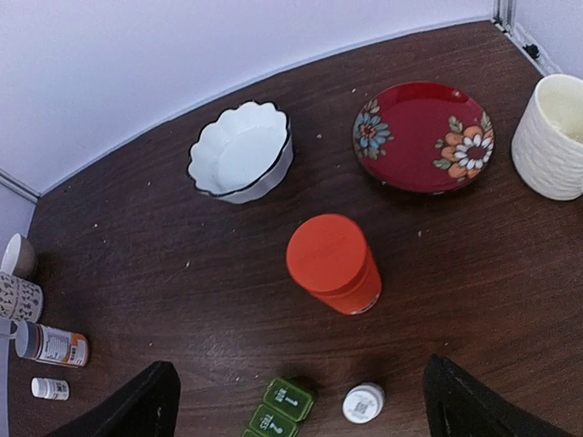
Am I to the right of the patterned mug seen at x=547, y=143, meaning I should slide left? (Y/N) N
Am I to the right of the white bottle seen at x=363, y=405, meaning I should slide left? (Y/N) N
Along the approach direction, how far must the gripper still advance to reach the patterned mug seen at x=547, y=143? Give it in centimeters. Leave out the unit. 14.5
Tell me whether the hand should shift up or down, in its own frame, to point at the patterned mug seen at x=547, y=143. up
